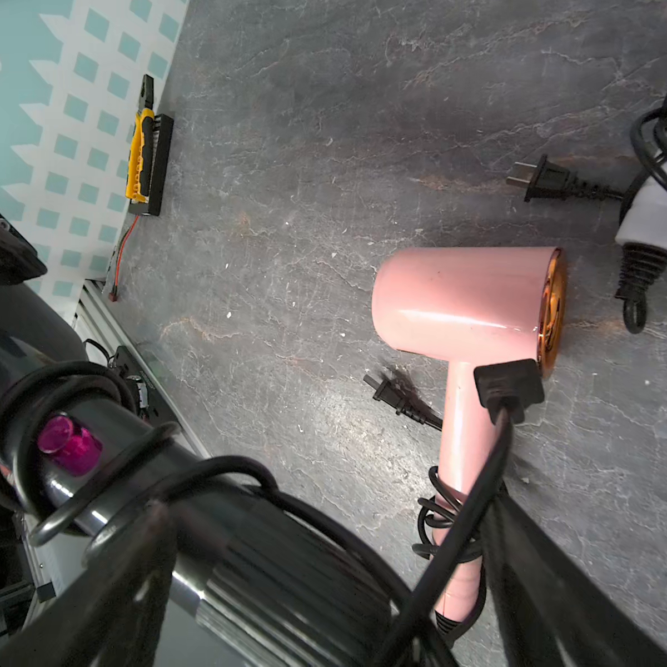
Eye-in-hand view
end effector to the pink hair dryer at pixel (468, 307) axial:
5.6 inches
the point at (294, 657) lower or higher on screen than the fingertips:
Lower
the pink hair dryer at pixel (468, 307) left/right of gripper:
Right
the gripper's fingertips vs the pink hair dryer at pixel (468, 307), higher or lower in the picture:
Lower
